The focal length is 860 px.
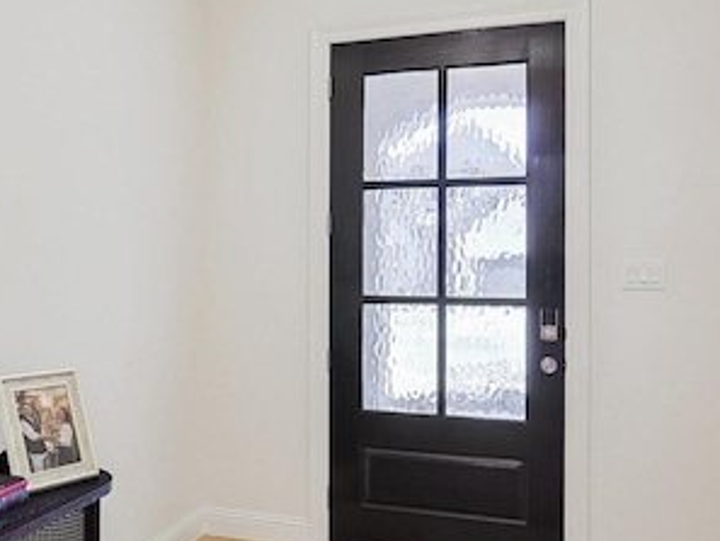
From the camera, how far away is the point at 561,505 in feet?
11.4

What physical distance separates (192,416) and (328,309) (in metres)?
0.77

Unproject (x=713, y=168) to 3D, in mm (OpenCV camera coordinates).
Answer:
(1249, -365, 3325)

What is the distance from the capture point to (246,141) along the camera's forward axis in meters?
3.74

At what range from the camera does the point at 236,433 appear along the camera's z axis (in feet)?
12.4

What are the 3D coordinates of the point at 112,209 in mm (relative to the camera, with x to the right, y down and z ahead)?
(-891, -219, 3015)

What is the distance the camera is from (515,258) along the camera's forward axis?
350 cm

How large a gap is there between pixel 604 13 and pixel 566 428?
5.17ft

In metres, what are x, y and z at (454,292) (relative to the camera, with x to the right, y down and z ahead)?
(0.36, 0.09, 3.54)

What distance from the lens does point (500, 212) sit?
351 centimetres

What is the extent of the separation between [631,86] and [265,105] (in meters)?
1.44

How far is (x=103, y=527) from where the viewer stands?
9.54 ft

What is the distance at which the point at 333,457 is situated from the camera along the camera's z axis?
370 cm

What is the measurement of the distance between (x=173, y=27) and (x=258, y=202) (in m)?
0.81

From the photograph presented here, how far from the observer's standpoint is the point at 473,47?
353 cm

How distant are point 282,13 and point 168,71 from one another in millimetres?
593

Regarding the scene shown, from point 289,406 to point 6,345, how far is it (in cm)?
154

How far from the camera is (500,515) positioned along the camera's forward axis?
3.53m
